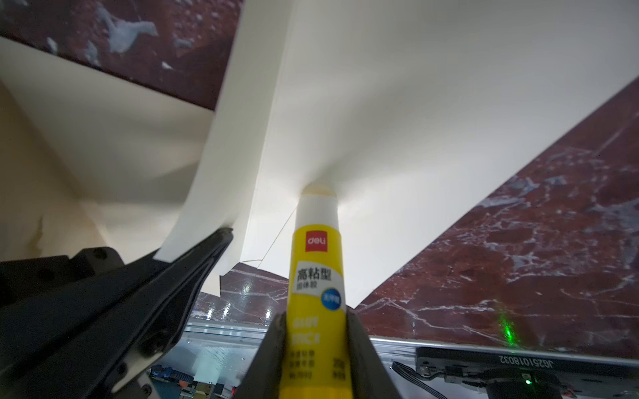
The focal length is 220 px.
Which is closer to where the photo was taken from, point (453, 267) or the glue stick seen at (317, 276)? the glue stick seen at (317, 276)
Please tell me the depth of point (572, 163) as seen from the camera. 9.5 centimetres
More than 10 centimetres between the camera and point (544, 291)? yes
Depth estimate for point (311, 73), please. 8.8 centimetres
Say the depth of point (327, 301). 8.5 centimetres
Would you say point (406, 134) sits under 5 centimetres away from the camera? no
